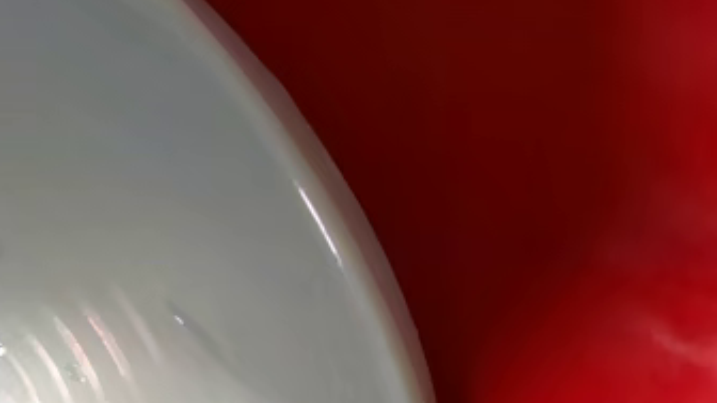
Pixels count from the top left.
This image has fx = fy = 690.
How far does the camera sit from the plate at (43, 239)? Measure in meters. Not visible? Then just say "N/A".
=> 0.110m.
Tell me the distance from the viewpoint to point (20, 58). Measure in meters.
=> 0.100m.
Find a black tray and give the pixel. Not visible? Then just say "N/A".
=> N/A
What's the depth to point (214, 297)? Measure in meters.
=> 0.101m.
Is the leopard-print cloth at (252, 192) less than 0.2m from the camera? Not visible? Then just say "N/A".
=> N/A
